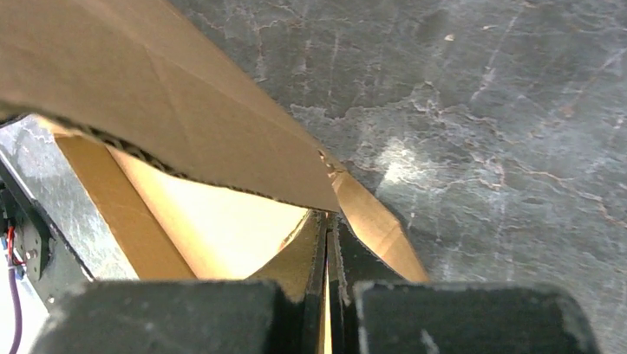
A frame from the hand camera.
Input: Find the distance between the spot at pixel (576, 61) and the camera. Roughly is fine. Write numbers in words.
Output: eleven centimetres
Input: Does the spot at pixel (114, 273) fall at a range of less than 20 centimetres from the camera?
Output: no
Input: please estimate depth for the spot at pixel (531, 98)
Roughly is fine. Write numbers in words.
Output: eleven centimetres
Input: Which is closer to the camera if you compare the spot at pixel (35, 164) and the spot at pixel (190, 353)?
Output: the spot at pixel (190, 353)
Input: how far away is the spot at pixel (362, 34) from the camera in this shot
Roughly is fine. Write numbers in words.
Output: fifteen centimetres
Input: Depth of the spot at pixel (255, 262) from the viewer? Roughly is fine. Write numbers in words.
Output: twenty-one centimetres
